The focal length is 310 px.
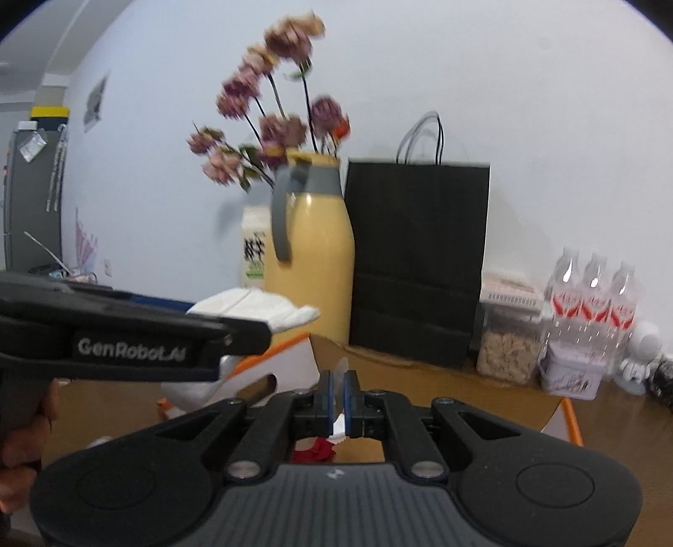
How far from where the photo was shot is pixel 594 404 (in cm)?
34.9

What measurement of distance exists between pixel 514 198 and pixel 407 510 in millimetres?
588

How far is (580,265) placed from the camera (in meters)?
0.441

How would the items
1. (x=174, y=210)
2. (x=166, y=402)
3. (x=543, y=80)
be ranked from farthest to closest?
(x=174, y=210), (x=543, y=80), (x=166, y=402)

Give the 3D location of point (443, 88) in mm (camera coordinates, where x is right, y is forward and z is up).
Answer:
(213, 488, 427)

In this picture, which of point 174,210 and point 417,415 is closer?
point 417,415

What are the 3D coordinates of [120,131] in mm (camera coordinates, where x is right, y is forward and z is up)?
(-1021, 1049, 819)

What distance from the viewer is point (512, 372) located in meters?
0.429

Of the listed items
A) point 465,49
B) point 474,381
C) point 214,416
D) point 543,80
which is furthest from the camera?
point 465,49

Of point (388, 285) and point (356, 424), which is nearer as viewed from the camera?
point (356, 424)

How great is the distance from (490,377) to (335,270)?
11.78 inches

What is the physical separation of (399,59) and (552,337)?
629mm

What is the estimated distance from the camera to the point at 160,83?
0.863 metres

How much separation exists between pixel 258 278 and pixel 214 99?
64.8cm

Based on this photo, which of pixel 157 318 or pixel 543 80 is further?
pixel 543 80

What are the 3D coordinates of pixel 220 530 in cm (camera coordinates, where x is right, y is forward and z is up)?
(-1.9, 3.8, -3.6)

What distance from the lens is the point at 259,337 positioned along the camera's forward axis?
0.135 meters

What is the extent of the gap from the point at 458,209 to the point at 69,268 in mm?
2372

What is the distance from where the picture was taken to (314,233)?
16.35 inches

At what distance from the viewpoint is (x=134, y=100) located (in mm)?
965

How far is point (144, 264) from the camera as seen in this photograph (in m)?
1.085

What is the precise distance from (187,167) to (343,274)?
0.752m

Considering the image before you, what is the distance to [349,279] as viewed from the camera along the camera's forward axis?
0.468 metres
